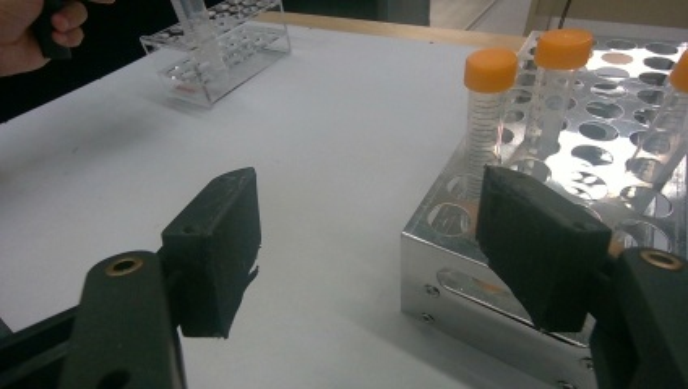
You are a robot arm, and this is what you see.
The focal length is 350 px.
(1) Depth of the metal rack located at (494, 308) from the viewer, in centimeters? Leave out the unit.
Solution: 16
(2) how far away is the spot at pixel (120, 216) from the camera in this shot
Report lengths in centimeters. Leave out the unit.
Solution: 29
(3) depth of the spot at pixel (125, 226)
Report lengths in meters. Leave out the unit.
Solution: 0.28
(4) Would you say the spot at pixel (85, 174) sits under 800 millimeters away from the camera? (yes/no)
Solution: yes
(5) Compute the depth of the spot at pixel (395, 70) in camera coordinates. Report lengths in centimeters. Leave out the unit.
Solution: 42
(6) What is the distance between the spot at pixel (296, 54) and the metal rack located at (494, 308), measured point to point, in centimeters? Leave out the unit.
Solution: 43
